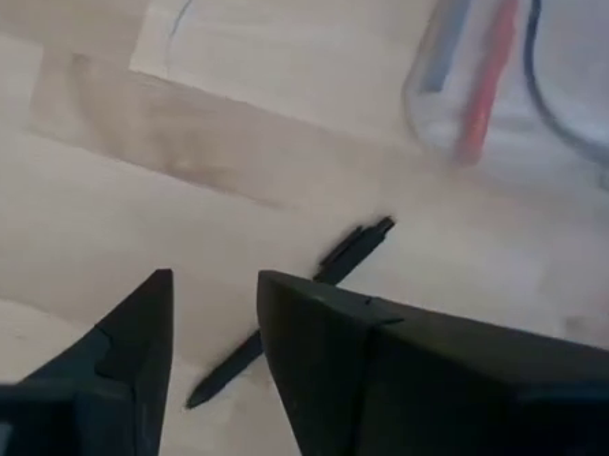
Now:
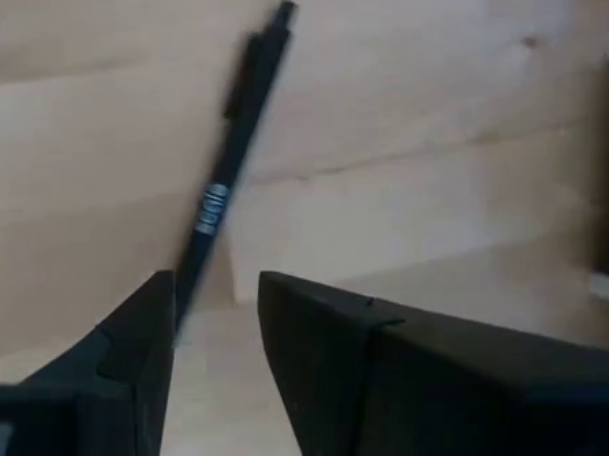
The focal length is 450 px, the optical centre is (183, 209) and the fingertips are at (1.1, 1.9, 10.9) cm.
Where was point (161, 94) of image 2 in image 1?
[288, 233]
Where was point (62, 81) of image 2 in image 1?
[238, 199]
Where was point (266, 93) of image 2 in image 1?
[353, 264]
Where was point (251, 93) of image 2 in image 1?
[345, 259]
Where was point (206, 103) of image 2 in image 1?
[313, 251]
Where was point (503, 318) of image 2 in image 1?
out of view
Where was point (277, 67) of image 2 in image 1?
[369, 253]
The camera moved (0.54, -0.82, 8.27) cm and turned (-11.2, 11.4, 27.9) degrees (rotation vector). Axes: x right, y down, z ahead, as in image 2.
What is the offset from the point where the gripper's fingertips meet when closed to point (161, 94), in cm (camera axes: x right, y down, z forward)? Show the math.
Match in image 1: (288, 233)
Lens distortion: small
Without the rotation = (288, 233) rotated by (11.2, -11.4, -27.9) degrees = (179, 118)
Shift in y = 118 - 94 = 24 px
Pixels from centre = 118 - 209 = -91 px
Depth = (focal length * move down - pixels from centre * move ahead) / shift = (450 * (-0.82) - (-91) * 8.27) / 24 = (-369 - (-752.57)) / 24 = 383.57 / 24 = 16.0 cm
Right of the camera = (x - centre x) * depth / focal length = (161 - 183) * 16.0 / 450 = -0.8 cm
Down from the camera = (y - centre y) * depth / focal length = (94 - 209) * 16.0 / 450 = -4.1 cm
Offset = (right, down, depth) - fingertips = (-0.8, -4.1, 16.0) - (1.1, 1.9, 10.9) = (-1.9, -6.0, 5.1) cm
Is that point where the fingertips would close? no
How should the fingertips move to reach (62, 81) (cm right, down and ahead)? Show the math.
Match in image 1: (238, 199)
Lens distortion: small
Without the rotation = (238, 199) rotated by (11.2, -11.4, -27.9) degrees = (119, 109)
Shift in x = 119 - 62 = 57 px
Pixels from centre = 119 - 183 = -64 px
Depth = (focal length * move right - pixels from centre * move ahead) / shift = (450 * 0.54 - (-64) * 8.27) / 57 = (243 - (-529.28)) / 57 = 772.28 / 57 = 13.5 cm
Right of the camera = (x - centre x) * depth / focal length = (62 - 183) * 13.5 / 450 = -3.6 cm
Down from the camera = (y - centre y) * depth / focal length = (81 - 209) * 13.5 / 450 = -3.8 cm
Offset = (right, down, depth) - fingertips = (-3.6, -3.8, 13.5) - (1.1, 1.9, 10.9) = (-4.7, -5.7, 2.6) cm
Is that point where the fingertips would close? no
